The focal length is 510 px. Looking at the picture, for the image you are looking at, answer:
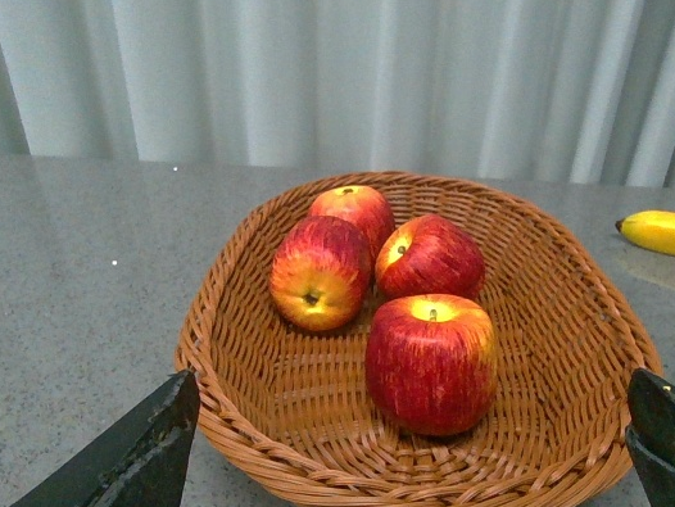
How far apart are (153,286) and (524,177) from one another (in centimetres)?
48.9

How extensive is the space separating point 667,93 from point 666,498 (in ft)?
2.103

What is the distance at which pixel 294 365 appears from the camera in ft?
1.019

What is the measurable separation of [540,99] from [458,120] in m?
0.102

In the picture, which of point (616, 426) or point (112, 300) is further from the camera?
point (112, 300)

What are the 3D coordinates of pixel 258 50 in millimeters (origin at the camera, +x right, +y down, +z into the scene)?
(-93, -240, 617)

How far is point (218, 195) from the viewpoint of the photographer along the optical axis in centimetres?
58.5

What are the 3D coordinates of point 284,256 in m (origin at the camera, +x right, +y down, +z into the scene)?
(-0.033, 0.002, 0.319)

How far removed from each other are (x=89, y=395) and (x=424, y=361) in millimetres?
202

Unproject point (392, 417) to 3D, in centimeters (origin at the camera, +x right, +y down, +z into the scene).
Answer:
(2.7, 8.2, 25.1)

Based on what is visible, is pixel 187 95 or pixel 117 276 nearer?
pixel 117 276

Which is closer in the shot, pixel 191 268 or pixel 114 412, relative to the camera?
pixel 114 412

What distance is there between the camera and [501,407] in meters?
0.279

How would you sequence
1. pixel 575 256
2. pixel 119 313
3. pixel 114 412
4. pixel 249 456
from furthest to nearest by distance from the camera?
1. pixel 119 313
2. pixel 575 256
3. pixel 114 412
4. pixel 249 456

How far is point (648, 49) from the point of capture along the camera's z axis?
0.583 metres

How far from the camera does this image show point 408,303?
26.0 cm

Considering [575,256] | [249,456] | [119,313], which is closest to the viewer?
[249,456]

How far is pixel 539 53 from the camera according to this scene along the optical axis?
0.595 metres

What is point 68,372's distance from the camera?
0.321 meters

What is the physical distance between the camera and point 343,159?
70.5 cm

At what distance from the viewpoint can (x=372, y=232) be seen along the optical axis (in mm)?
362

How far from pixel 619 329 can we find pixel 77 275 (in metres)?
0.398

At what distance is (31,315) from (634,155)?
677mm
